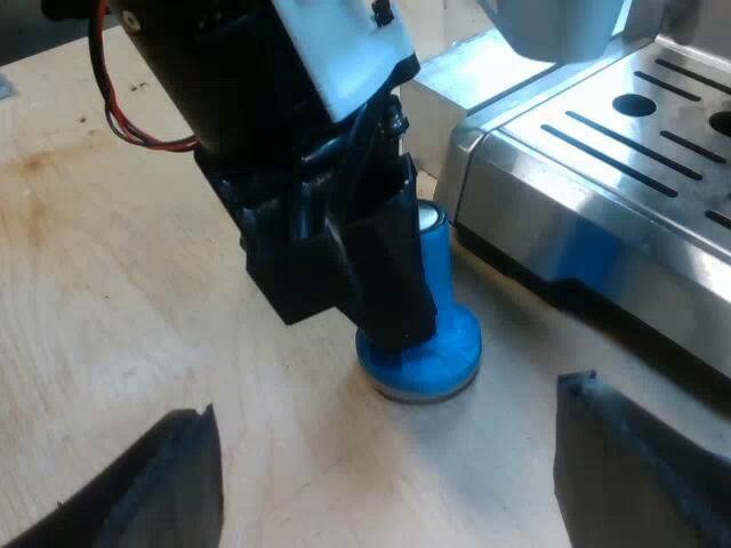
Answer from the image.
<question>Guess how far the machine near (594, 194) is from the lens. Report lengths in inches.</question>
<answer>10.6</answer>
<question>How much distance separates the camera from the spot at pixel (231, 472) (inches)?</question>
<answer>10.2</answer>
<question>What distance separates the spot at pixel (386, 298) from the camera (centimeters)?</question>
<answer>23.3</answer>
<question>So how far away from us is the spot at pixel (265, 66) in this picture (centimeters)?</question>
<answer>18.1</answer>
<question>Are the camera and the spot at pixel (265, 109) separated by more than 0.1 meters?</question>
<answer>yep</answer>
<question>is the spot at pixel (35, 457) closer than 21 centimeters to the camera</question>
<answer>nope</answer>
